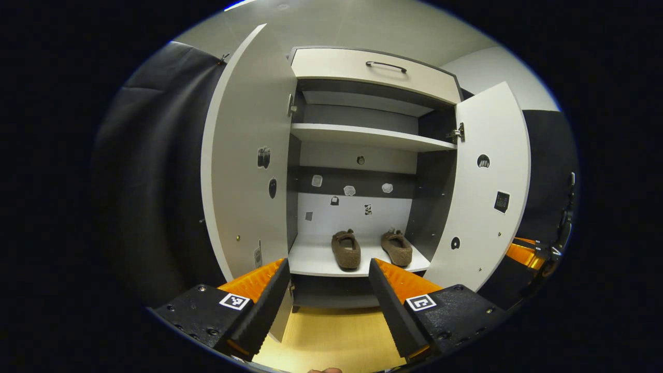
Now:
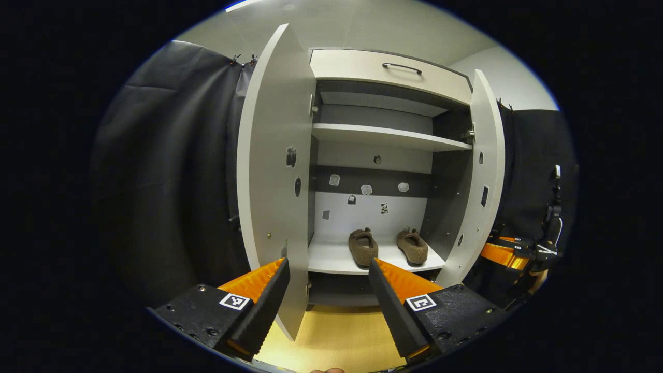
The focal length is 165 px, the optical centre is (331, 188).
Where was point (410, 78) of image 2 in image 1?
[394, 77]
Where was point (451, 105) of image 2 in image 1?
[437, 105]
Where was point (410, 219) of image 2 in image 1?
[395, 220]
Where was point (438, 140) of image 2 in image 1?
[423, 140]
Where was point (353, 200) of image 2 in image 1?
[336, 201]
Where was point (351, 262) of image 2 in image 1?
[334, 264]
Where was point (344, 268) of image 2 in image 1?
[326, 270]
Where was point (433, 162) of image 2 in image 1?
[418, 162]
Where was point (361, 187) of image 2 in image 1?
[344, 188]
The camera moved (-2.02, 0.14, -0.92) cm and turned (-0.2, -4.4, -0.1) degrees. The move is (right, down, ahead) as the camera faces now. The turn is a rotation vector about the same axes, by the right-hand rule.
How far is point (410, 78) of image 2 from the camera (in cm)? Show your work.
In image 1: (394, 77)
Lens distortion: too large to triangulate
Depth ≈ 31.0 cm
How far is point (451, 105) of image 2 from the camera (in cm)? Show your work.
In image 1: (437, 105)
Lens distortion: too large to triangulate
Depth ≈ 35.4 cm
